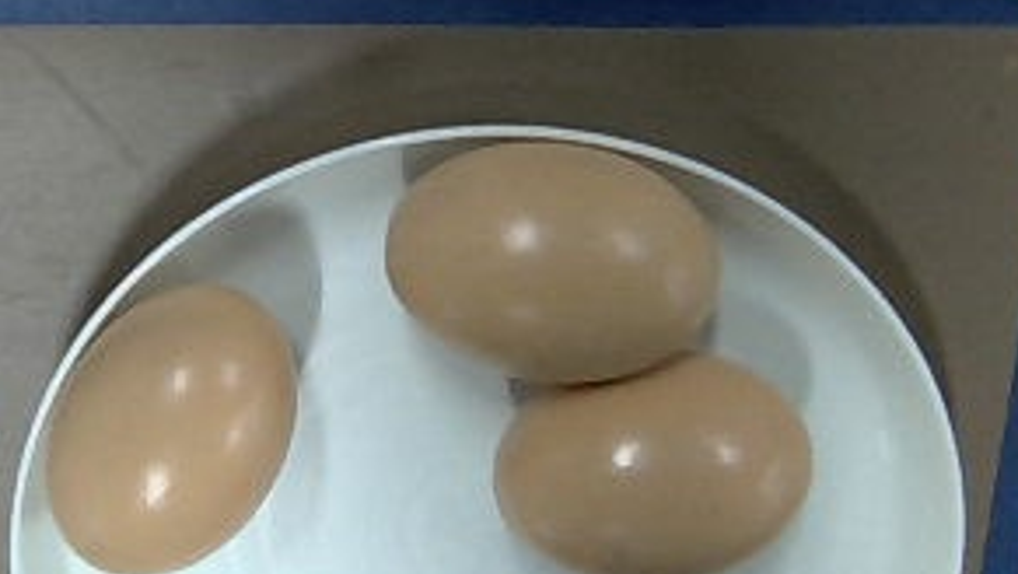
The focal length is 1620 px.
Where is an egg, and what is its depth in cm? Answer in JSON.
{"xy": [173, 414], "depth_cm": 28.5}
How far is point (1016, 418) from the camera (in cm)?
32.6
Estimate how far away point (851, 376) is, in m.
0.315
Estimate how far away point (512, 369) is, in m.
0.289
